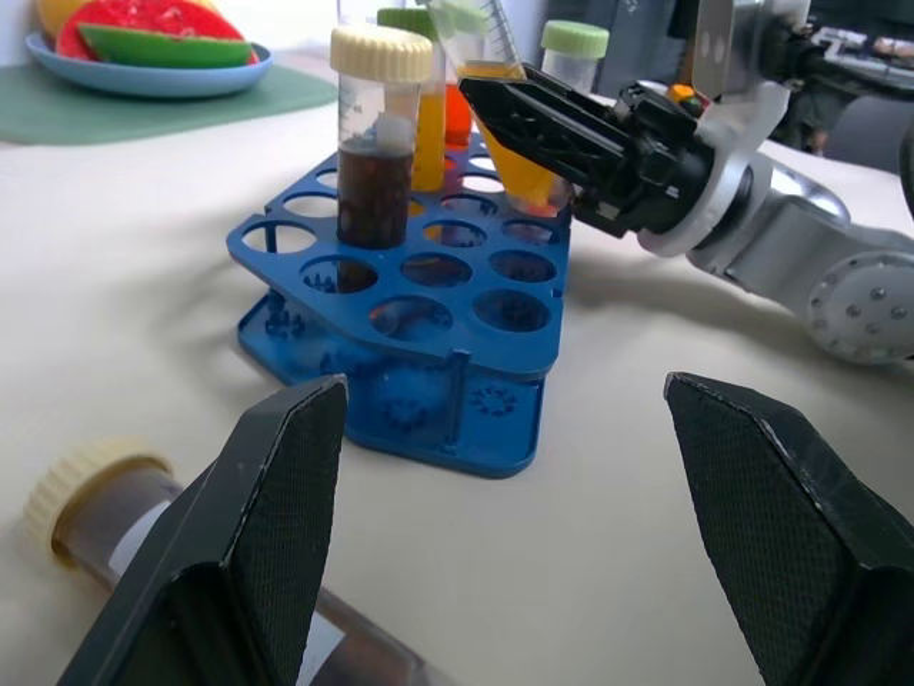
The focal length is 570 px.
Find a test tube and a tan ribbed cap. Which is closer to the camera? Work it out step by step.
Test tube: at (576, 46), depth ~ 29.5 cm
Tan ribbed cap: at (366, 50), depth ~ 18.3 cm
Comparison: 18.3 < 29.5
Closer to the camera: tan ribbed cap
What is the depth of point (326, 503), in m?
0.092
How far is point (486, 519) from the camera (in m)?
0.182
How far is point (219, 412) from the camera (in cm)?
20.5
